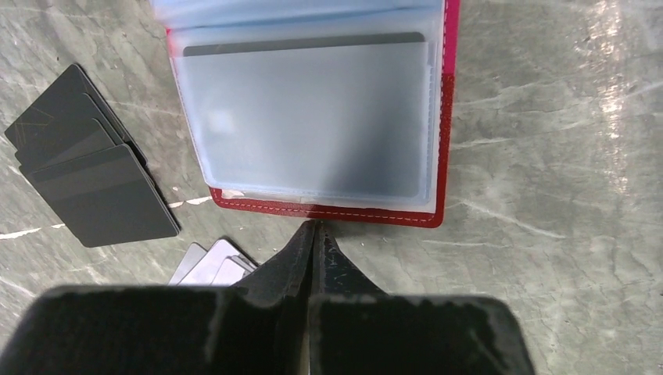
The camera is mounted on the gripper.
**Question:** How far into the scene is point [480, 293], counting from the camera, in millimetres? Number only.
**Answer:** 143

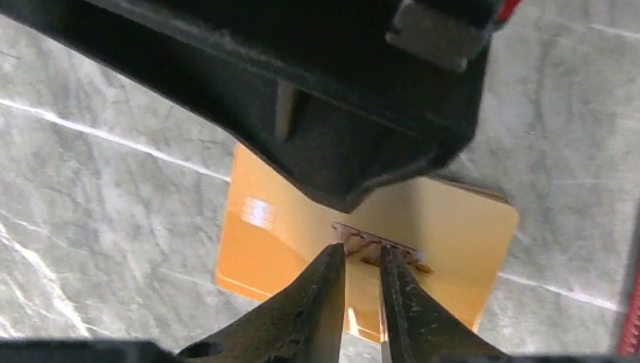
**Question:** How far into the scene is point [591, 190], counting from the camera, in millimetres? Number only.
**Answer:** 135

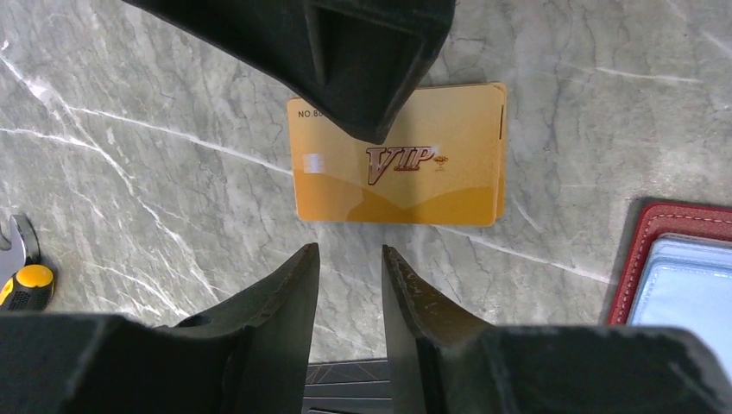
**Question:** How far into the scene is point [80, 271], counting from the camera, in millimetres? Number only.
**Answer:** 243

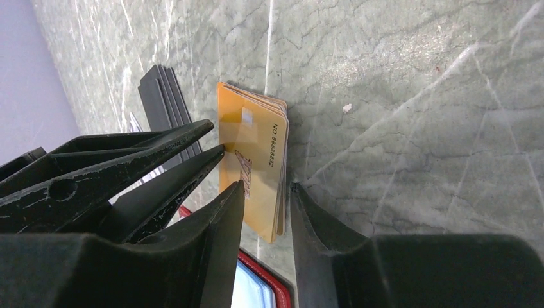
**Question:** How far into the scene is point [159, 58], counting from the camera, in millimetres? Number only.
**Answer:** 224

